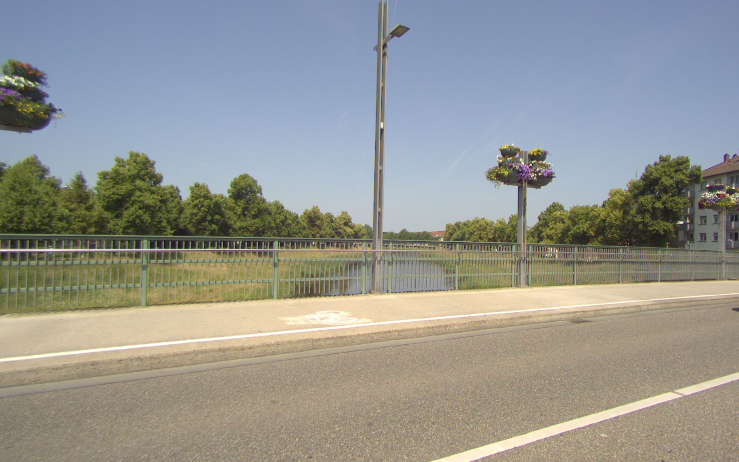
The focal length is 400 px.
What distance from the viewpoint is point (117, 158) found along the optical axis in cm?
6570

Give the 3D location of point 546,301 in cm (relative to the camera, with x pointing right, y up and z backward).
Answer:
(394, -152, -878)

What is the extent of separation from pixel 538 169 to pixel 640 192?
238ft

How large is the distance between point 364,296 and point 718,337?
625 cm

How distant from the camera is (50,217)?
136ft

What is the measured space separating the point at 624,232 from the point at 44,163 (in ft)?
308

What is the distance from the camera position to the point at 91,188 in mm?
61066

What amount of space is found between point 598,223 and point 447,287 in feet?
260

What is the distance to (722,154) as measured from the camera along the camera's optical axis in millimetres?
69563

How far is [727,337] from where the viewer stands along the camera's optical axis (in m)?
6.25

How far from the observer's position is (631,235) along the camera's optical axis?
72.3 meters

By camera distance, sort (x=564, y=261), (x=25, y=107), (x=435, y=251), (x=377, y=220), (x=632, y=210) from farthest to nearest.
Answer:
(x=632, y=210) > (x=564, y=261) > (x=435, y=251) > (x=377, y=220) > (x=25, y=107)

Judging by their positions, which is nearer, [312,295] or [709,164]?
[312,295]

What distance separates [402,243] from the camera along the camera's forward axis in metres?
10.2

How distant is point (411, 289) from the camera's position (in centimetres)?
1032

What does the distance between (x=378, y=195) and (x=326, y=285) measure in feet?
8.00

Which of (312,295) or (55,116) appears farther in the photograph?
(312,295)

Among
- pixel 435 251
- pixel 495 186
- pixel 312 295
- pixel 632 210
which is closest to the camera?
pixel 312 295

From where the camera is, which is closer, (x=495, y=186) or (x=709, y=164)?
(x=495, y=186)

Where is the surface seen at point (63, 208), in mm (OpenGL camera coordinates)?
(-35058, 2463, -46383)

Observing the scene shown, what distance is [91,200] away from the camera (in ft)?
178

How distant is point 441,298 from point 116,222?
61.1 metres

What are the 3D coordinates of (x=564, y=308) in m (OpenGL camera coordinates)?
(4.06, -1.55, -8.20)
